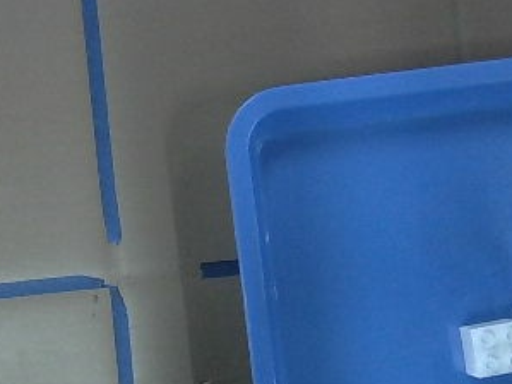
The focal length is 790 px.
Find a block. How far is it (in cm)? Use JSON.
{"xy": [492, 345], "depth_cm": 50.5}
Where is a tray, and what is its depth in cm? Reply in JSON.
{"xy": [416, 204], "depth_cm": 52.2}
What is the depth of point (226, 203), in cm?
52.2
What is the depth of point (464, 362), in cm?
52.5
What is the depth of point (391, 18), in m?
0.518
